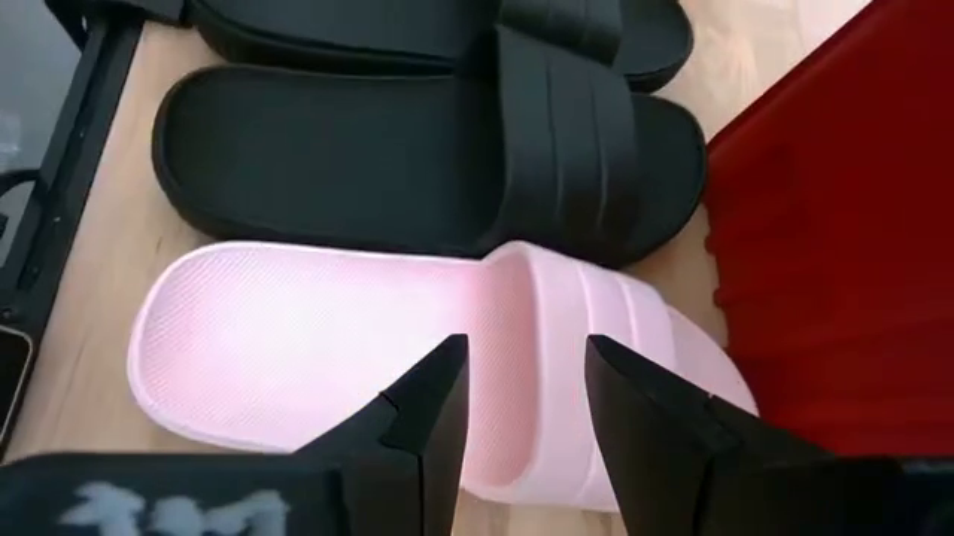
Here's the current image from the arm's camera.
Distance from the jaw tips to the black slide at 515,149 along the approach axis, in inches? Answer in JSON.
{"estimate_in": 3.9}

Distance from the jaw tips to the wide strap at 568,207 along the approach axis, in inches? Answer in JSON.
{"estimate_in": 3.9}

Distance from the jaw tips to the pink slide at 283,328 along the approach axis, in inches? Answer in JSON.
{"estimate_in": 2.4}

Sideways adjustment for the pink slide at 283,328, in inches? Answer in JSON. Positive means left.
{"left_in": 3.2}

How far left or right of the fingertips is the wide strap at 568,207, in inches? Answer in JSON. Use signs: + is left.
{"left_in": -1.0}

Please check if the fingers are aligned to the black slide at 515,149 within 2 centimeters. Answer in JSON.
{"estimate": false}

